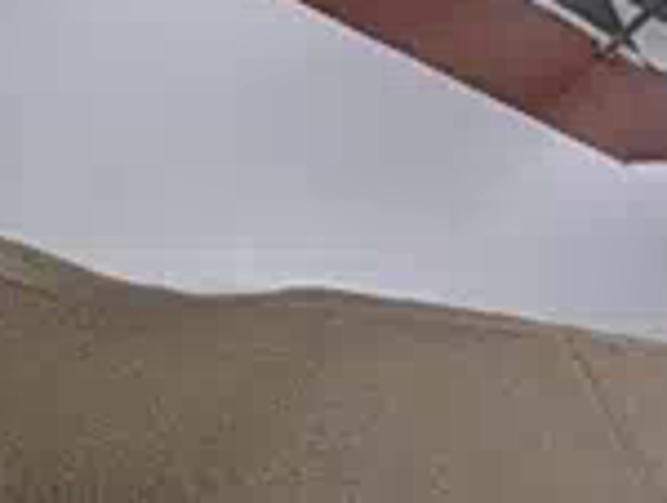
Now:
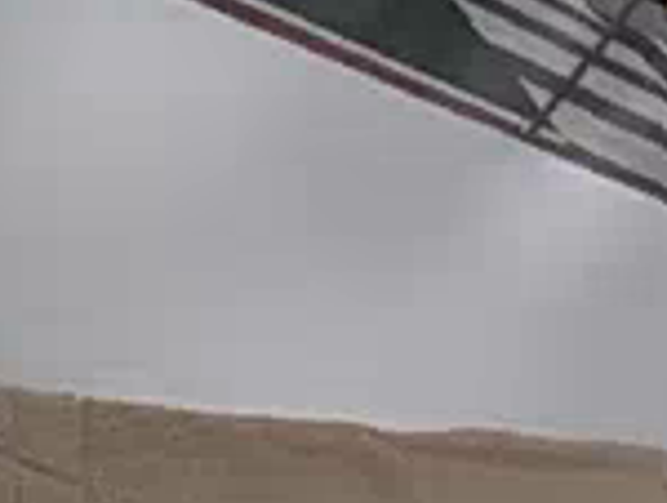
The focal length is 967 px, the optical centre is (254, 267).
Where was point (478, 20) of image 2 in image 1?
out of view
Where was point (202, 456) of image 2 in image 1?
out of view
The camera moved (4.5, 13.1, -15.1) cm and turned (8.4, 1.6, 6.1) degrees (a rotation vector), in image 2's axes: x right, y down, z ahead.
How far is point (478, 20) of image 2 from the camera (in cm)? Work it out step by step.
Same point in image 1: out of view, so can't triangulate
Depth by eye ≈ 509.9 cm
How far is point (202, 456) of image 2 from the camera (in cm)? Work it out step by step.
Same point in image 1: out of view, so can't triangulate
Depth by eye ≈ 35.5 cm
